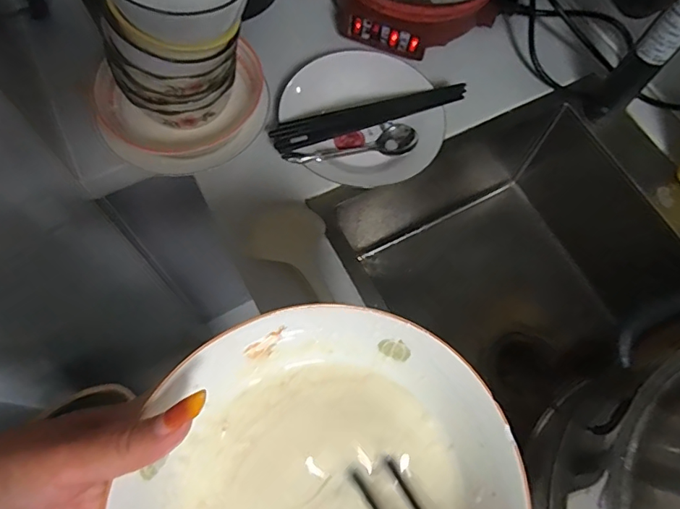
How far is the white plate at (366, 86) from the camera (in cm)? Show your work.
Edge pixels: (277, 118), (445, 118)
Real size ≈ 21.2 cm
Size in the image = 445 - 277 = 168 px
Focal length ≈ 490 px
Distance = focal length × real size / size in the image = 490 × 21.2 / 168 = 61.8 cm
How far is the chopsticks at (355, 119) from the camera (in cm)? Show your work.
Edge pixels: (273, 143), (465, 83)
Real size ≈ 24.0 cm
Size in the image = √((465 - 273)² + (143 - 83)²) = 201 px
Distance = focal length × real size / size in the image = 490 × 24.0 / 201 = 58.5 cm
